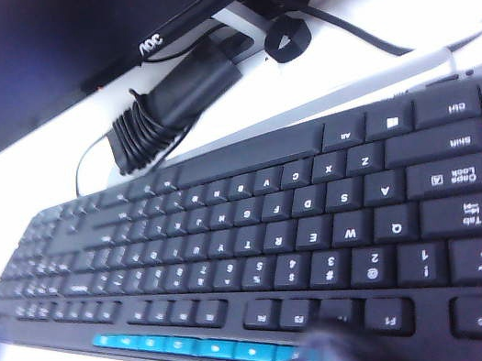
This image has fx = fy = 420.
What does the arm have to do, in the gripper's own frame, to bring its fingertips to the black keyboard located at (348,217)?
It's 7.4 centimetres right, 4.3 centimetres down and 8.7 centimetres forward in the gripper's frame.
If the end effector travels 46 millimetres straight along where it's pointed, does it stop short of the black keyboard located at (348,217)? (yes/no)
Yes.
